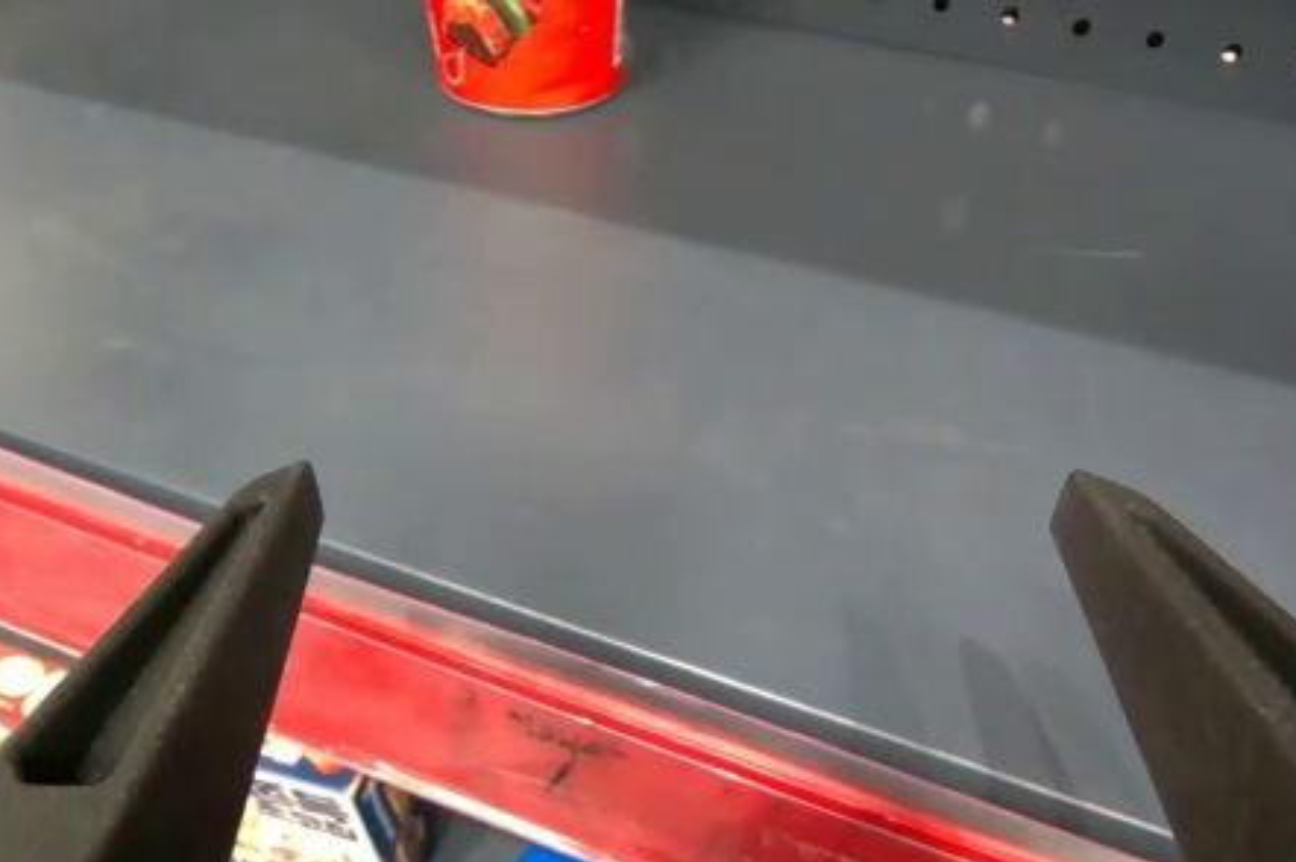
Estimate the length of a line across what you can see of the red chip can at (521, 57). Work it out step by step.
True size: about 5.9 cm
Opposite edges: (438, 57), (623, 57)
Size in the image = 623 - 438 = 185 px
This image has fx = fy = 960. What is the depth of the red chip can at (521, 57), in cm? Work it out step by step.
Depth = focal length * true size / size in the image = 960 * 5.9 / 185 = 30.6 cm
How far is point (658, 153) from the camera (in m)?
0.28
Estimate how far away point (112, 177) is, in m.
0.27
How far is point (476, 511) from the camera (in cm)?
19.4
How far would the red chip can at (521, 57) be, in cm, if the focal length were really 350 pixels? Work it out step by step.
Depth = focal length * true size / size in the image = 350 * 5.9 / 185 = 11.2 cm
